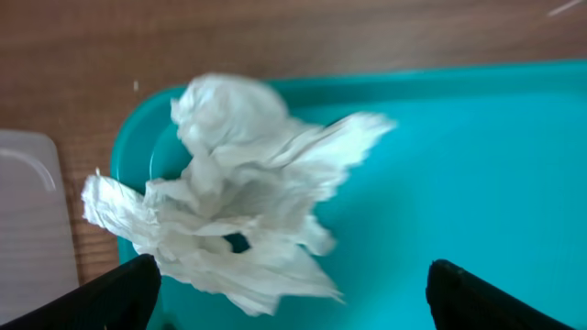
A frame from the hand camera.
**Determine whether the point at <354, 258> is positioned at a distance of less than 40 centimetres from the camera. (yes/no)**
yes

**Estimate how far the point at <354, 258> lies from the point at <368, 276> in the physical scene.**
It's about 1.5 centimetres.

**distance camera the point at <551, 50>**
Its depth is about 18.3 centimetres.

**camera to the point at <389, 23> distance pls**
The depth is 18.4 centimetres.

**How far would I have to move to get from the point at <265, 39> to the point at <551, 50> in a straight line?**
My estimate is 17.8 centimetres.

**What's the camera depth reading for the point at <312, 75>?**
About 18.7 centimetres.

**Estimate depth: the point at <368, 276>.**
Somewhere near 19.1 centimetres.

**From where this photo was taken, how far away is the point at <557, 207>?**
It's roughly 18.4 centimetres from the lens.

